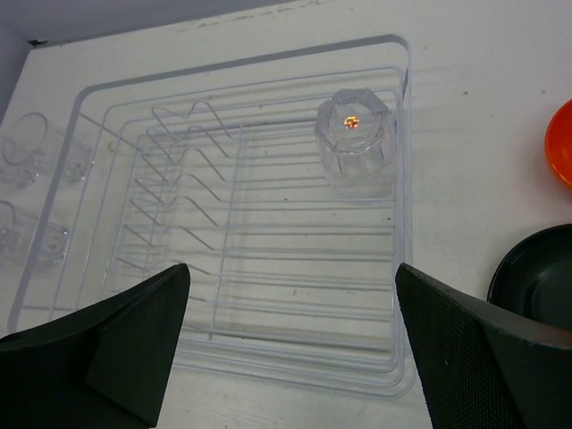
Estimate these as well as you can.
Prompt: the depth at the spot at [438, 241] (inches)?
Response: 14.1 in

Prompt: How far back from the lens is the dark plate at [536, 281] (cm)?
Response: 30.8 cm

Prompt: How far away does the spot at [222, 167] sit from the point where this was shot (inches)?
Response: 18.5 in

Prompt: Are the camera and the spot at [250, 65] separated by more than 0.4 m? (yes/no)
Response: yes

